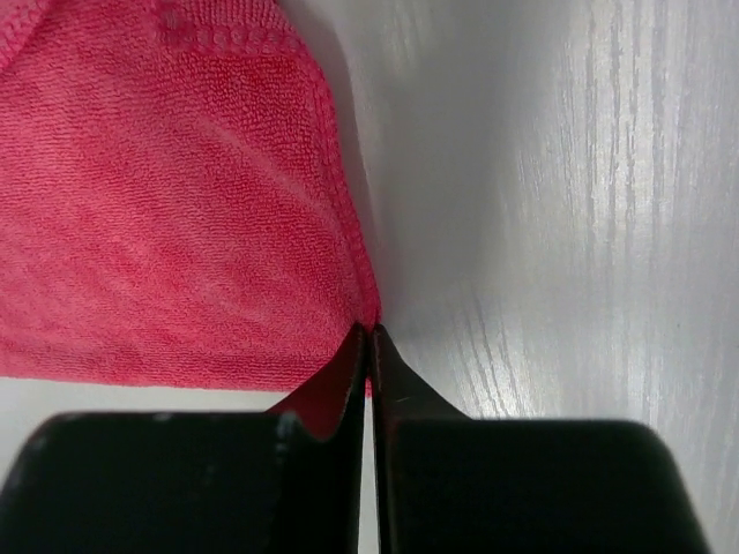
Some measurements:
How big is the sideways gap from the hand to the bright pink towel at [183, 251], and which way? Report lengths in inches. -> 2.3 in left
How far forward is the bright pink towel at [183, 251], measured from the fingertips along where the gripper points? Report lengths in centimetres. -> 1.8 cm
